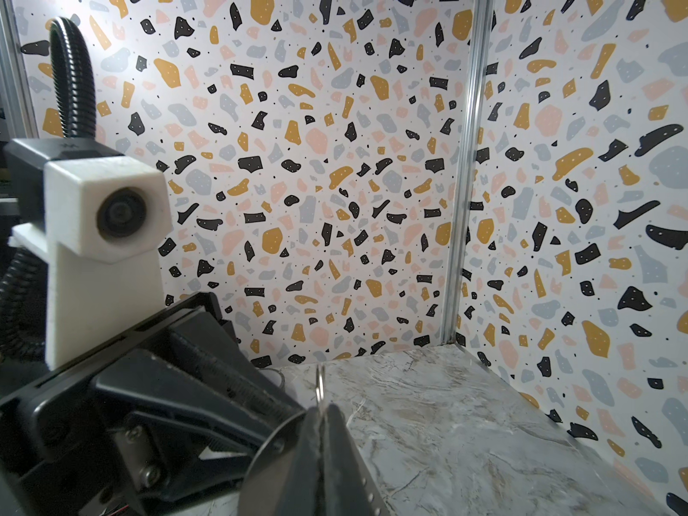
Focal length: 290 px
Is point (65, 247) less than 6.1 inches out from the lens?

yes

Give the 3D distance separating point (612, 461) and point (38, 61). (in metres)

1.299 metres

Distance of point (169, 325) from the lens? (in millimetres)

132 millimetres

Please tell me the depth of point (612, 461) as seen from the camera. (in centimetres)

55.6 centimetres

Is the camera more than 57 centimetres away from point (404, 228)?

yes

